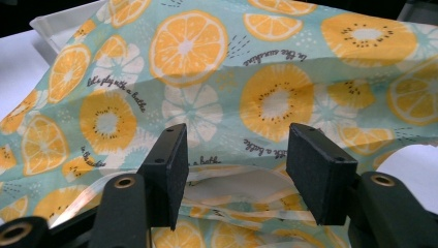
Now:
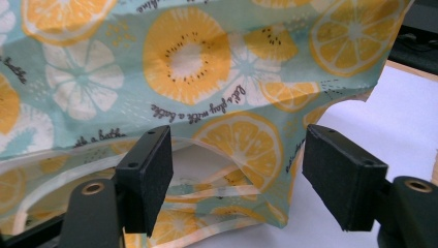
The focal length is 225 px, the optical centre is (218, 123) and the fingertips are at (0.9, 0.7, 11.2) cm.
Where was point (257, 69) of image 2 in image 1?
[336, 115]
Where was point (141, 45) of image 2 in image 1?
[240, 90]
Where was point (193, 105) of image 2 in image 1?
[279, 143]
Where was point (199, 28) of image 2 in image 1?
[291, 79]
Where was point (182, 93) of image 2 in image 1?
[269, 131]
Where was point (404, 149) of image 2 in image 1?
out of view
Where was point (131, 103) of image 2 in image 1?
[228, 136]
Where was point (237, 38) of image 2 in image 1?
[321, 88]
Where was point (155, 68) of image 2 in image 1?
[249, 108]
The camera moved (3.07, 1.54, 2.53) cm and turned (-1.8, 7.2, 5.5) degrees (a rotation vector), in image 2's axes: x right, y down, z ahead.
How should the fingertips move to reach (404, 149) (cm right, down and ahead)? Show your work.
In image 1: out of view, so can't triangulate
Depth ≈ 22.3 cm
Right of the camera ≈ 18.6 cm
Down from the camera ≈ 2.6 cm
From the fingertips = (right, down, depth) - fingertips = (18.6, 2.6, 22.3) - (0.9, 0.7, 11.2) = (17.7, 1.9, 11.1) cm
If I closed now, would that point be between the fingertips? no
